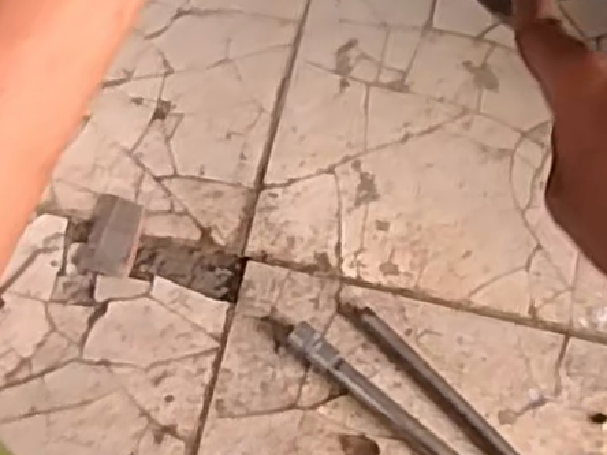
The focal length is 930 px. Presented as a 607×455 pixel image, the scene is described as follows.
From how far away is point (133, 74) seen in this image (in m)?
0.815

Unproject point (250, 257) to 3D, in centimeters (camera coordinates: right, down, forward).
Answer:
(-4.3, 2.3, 76.0)

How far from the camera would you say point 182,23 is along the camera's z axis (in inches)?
33.16

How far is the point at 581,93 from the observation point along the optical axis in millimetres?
311

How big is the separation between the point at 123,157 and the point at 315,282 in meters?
0.193

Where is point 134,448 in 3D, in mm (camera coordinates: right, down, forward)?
(-123, 159, 693)

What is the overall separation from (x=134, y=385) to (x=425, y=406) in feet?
0.717

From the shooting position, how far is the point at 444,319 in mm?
755

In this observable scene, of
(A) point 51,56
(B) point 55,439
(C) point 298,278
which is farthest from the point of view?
(C) point 298,278

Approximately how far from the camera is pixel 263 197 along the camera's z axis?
781mm

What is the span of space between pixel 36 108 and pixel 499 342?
53.0cm

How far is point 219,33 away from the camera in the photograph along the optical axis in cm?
84.5

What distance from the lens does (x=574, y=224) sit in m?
0.319

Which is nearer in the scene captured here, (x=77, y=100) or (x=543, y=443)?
(x=77, y=100)

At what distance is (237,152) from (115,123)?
10.9 centimetres

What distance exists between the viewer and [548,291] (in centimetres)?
77.7

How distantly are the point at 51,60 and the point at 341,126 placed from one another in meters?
0.534

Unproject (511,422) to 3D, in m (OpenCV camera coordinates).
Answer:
(0.155, 0.145, 0.723)

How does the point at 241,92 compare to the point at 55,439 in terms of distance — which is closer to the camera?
the point at 55,439

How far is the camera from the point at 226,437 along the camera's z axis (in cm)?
70.0

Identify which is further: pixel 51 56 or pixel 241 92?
pixel 241 92

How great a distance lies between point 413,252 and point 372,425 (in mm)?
146

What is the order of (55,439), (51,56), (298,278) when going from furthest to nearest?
(298,278)
(55,439)
(51,56)
